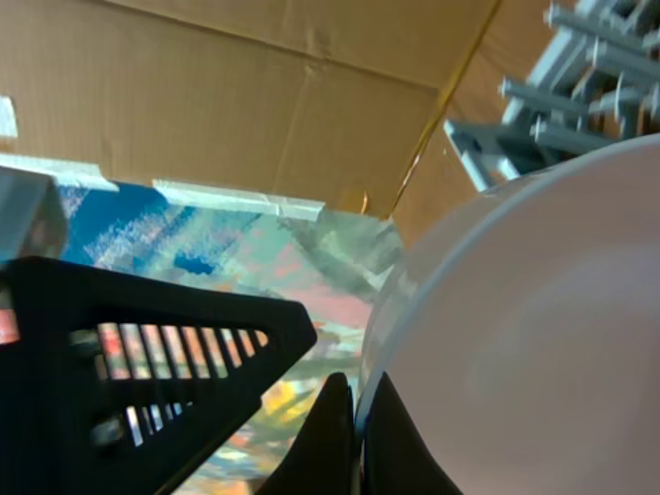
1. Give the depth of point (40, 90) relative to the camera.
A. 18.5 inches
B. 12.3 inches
A. 18.5 inches
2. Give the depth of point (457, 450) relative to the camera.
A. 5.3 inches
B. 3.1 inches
A. 5.3 inches
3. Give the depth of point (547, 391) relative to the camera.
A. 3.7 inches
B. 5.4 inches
B. 5.4 inches
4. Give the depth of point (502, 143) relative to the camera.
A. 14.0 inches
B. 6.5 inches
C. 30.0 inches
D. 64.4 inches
A. 14.0 inches
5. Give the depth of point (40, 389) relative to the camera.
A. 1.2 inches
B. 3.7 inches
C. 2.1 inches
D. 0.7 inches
B. 3.7 inches
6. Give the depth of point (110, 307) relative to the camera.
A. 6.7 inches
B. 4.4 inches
B. 4.4 inches
